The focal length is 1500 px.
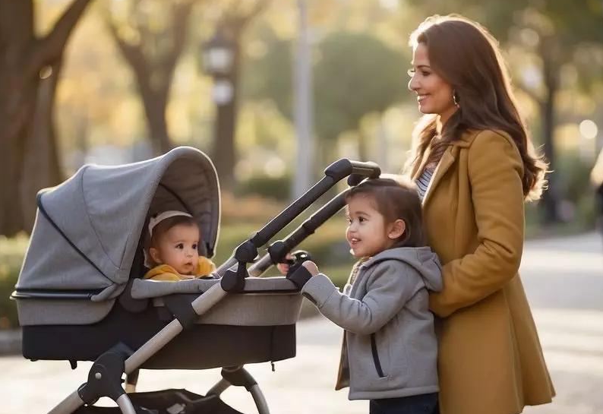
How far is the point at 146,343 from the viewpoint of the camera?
17.9 ft

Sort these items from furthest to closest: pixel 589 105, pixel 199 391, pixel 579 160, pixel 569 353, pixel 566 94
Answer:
1. pixel 589 105
2. pixel 566 94
3. pixel 579 160
4. pixel 569 353
5. pixel 199 391

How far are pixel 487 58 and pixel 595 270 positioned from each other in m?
18.0

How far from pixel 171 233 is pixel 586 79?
48304 millimetres

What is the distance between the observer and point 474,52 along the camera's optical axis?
16.3ft

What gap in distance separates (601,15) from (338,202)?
32135mm

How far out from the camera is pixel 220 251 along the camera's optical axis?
61.8 ft

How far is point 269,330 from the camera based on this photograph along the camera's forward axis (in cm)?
552

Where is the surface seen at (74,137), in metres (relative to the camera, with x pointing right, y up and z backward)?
(-11.92, 3.68, -78.77)

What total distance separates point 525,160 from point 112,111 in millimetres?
54155

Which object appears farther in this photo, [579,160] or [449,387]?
[579,160]

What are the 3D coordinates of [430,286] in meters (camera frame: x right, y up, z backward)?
(0.42, -0.26, -4.86)

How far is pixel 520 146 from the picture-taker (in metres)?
5.01

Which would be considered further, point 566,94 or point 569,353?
point 566,94

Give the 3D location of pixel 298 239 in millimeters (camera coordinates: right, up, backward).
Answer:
(-9, -115, -5280)

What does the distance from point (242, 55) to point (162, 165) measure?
137ft

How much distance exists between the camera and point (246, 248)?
5116 millimetres

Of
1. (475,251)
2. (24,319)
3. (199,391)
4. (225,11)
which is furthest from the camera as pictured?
(225,11)

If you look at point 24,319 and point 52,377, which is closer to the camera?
point 24,319

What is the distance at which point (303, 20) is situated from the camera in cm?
2370

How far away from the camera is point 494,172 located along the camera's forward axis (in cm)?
487

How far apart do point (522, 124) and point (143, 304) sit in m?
1.52

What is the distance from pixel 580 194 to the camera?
48.7 m
